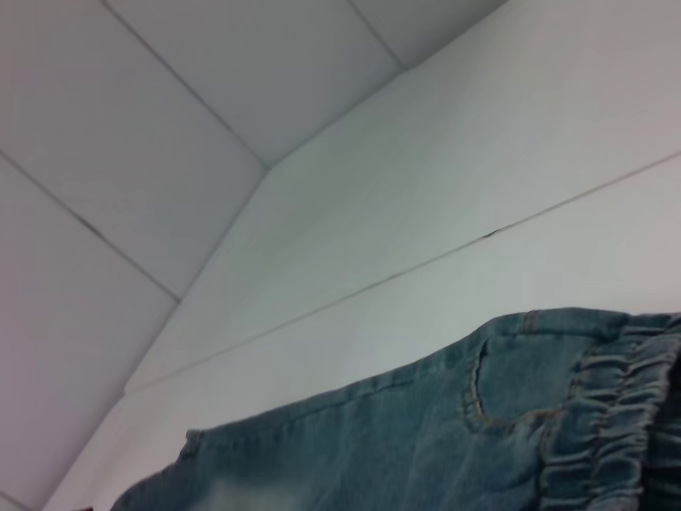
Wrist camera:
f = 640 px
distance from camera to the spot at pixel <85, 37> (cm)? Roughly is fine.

approximately 114 cm

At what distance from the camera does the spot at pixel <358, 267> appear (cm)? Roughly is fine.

approximately 68 cm

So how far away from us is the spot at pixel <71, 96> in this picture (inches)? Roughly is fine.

approximately 43 in

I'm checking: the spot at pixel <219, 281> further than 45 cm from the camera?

yes

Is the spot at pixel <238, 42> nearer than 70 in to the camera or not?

yes

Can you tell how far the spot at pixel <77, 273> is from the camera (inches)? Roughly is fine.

approximately 41 in

